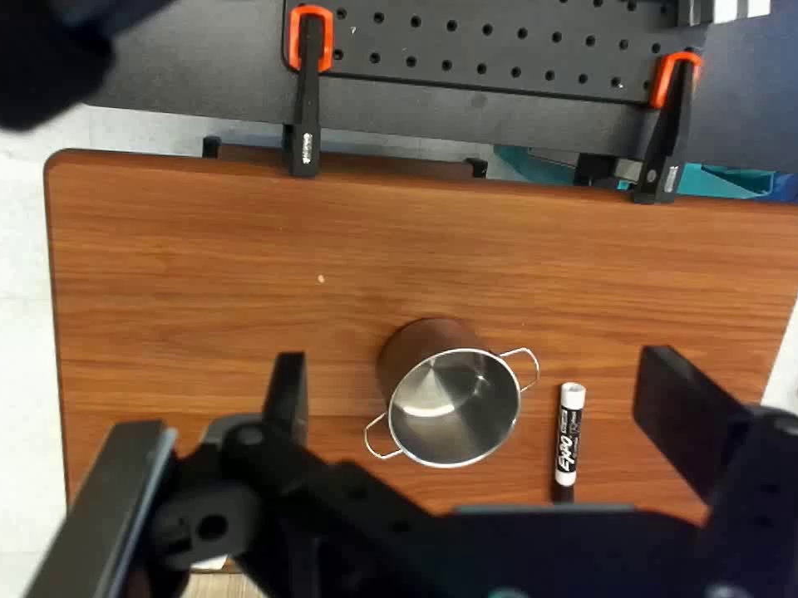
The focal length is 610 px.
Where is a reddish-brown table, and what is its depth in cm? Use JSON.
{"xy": [186, 274], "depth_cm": 44.3}
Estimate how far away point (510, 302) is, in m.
0.488
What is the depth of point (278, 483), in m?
0.096
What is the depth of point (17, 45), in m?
0.389
